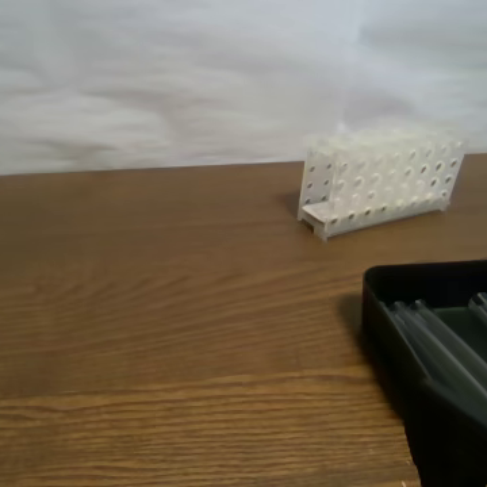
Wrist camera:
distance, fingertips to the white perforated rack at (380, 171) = 0.40 m
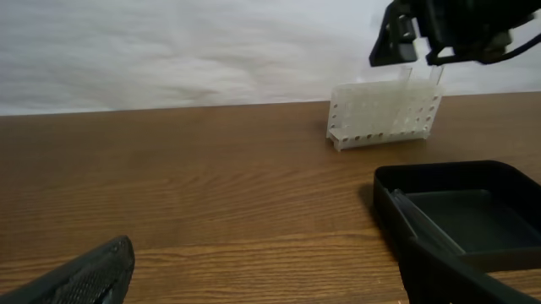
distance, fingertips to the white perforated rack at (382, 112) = 0.41 m
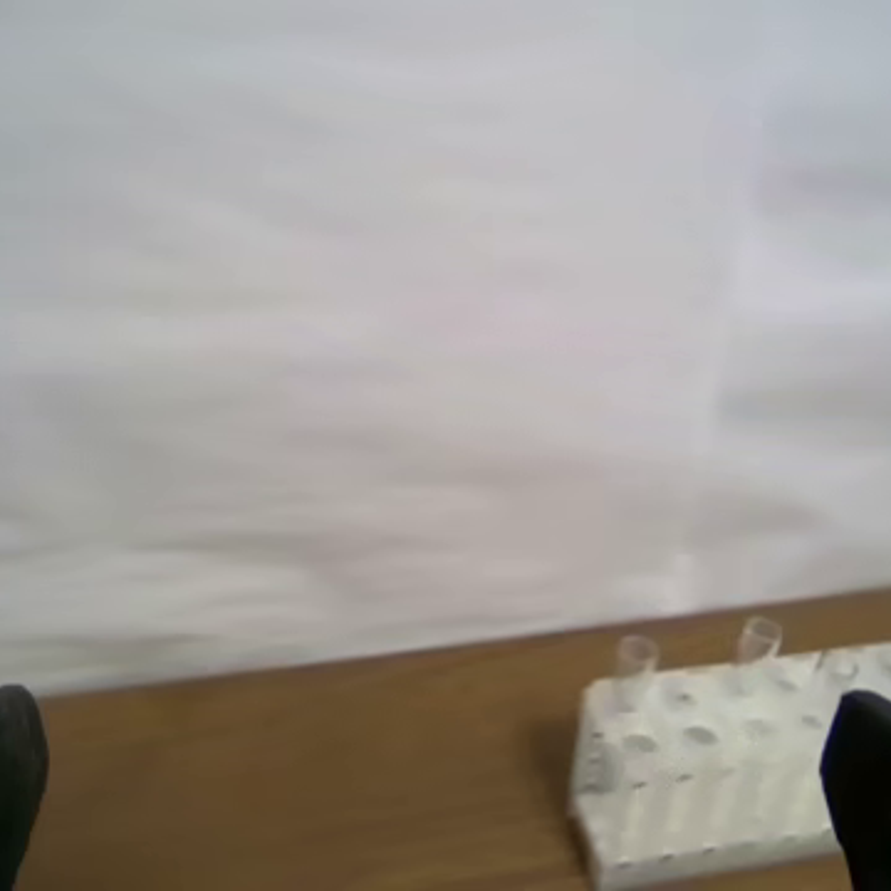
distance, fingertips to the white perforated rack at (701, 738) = 0.31 m
